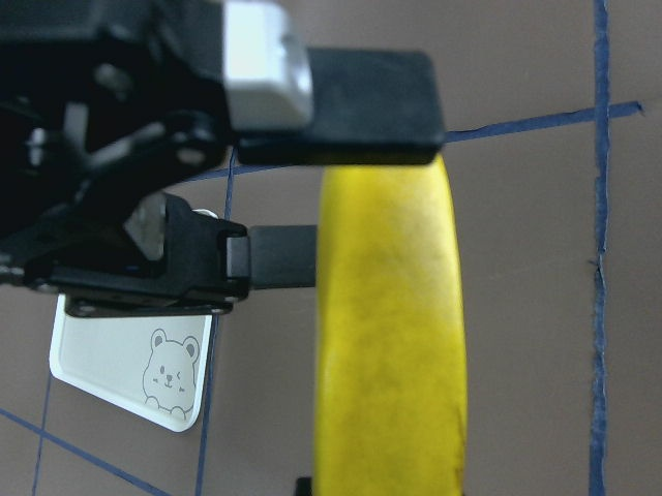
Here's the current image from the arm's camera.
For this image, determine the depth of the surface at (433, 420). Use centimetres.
10 centimetres
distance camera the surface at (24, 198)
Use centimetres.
9 centimetres
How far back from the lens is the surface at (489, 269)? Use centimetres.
38 centimetres
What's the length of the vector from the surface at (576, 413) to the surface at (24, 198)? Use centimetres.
35 centimetres
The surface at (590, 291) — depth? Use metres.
0.34 metres
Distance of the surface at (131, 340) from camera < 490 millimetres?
No
